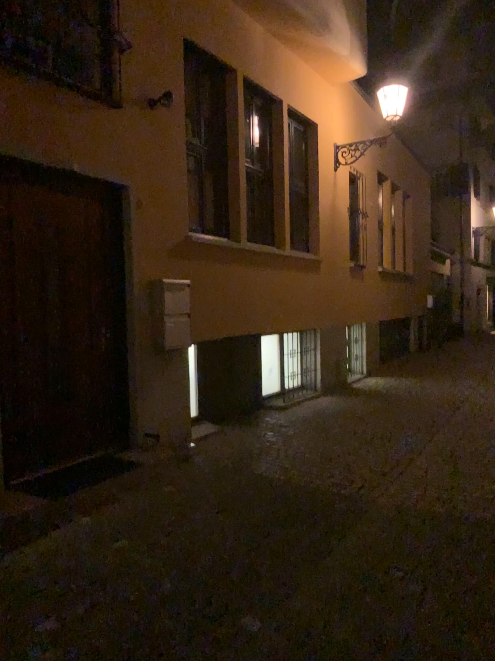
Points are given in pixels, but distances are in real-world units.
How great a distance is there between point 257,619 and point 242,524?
103 centimetres

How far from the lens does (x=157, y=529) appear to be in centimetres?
349

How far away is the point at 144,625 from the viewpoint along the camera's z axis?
8.30 ft

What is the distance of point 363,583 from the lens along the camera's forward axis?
2883 mm

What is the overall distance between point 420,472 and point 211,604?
8.23 ft

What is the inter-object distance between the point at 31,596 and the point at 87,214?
2980 mm

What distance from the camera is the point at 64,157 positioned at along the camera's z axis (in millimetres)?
4285

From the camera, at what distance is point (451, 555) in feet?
10.4

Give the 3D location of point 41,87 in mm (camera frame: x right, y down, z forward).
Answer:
(-1510, -1731, 4043)

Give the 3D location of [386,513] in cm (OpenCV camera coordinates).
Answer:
(97, 132, 381)

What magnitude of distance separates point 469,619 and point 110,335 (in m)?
3.46

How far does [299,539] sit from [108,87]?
3.84 meters

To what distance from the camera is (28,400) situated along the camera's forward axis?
4176 mm

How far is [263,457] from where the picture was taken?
4957 millimetres

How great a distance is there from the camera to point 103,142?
15.2 feet

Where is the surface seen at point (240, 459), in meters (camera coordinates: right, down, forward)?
(-0.06, 1.21, 4.87)

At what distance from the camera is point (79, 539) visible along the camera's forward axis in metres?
3.29

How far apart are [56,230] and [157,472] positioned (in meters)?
2.11
